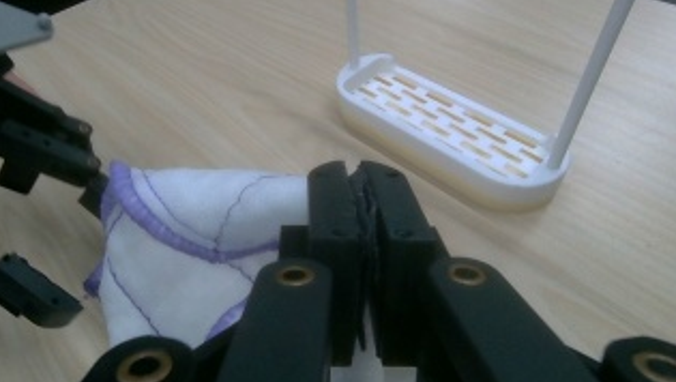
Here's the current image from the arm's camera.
[request] Please report the distance between the lens and the cloth located at (x=187, y=232). [m]
[reply] 0.166 m
[request] depth of pixel (x=606, y=142)
[m]
[reply] 0.323 m
[request] Find the distance between pixel (x=243, y=144) and the camera. [m]
[reply] 0.333 m
